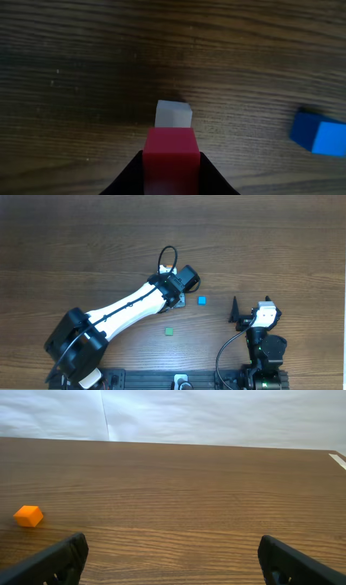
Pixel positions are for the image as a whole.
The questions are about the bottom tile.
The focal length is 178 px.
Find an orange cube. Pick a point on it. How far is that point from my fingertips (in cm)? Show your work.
Where the fingertips would meet: pixel (172, 543), depth ≈ 9.9 cm
Orange cube: pixel (28, 515), depth ≈ 30.1 cm
Ahead = object depth − fingertip depth = 30.1 − 9.9 = 20.2 cm
Right of the fingertips ≈ -24.7 cm
Down from the fingertips ≈ 1.5 cm
Straight-line distance = √(ahead² + right² + down²) = √(20.2² + (-24.7)² + 1.5²) = 31.9 cm
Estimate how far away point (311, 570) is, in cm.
6.5
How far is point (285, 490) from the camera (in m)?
0.429
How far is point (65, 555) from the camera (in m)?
0.079
